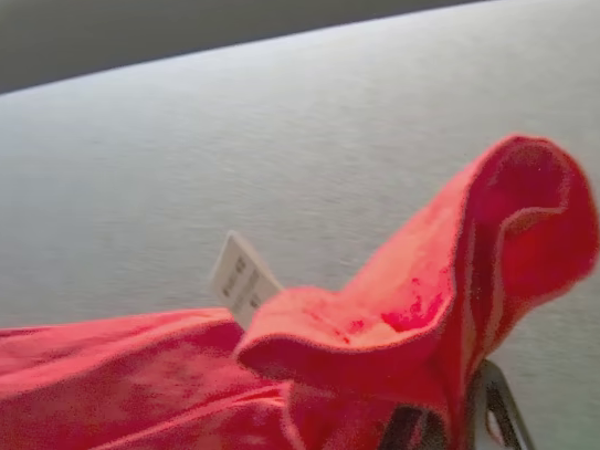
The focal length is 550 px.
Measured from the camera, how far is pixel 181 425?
0.613ft

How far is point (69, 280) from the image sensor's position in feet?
0.93

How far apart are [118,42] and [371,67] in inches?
12.94

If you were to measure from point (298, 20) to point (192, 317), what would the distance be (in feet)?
1.16

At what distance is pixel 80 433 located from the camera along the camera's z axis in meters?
0.21

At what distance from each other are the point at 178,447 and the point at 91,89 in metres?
0.27

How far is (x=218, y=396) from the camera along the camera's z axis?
0.633 feet

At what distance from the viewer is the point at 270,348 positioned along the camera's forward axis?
95mm

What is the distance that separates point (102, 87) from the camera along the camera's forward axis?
389 mm

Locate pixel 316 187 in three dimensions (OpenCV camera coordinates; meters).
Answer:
(0.008, -0.017, 0.257)

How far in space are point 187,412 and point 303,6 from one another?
0.39 m

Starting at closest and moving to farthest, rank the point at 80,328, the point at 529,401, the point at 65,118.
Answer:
the point at 529,401 → the point at 80,328 → the point at 65,118

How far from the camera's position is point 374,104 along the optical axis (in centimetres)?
27.8

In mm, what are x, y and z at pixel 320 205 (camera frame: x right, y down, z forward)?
(10, -9, 250)

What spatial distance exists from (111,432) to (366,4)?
15.67 inches

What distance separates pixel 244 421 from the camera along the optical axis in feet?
0.59

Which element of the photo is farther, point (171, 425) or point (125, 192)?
point (125, 192)

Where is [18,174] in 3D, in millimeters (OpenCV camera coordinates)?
(-154, -27, 358)

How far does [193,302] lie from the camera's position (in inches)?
9.68

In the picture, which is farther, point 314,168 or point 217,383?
point 314,168

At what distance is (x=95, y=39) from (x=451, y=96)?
399mm

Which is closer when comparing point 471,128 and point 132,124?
point 471,128

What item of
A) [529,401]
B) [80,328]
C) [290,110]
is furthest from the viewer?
[290,110]
